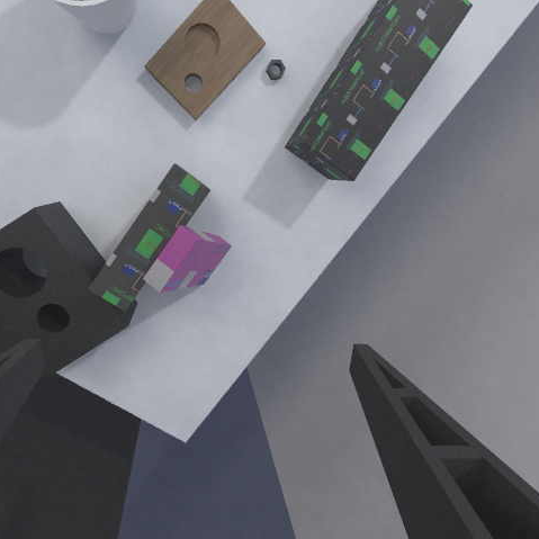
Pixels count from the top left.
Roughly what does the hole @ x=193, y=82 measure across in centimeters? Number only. 1.7
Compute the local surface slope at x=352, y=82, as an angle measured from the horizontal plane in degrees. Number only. 0
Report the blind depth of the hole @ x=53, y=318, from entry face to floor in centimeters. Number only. 3.4
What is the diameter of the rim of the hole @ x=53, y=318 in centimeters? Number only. 2.8
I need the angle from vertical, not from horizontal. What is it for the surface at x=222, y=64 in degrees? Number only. 90
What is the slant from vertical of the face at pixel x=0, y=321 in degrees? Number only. 90
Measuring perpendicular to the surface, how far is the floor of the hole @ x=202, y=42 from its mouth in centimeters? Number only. 0.6
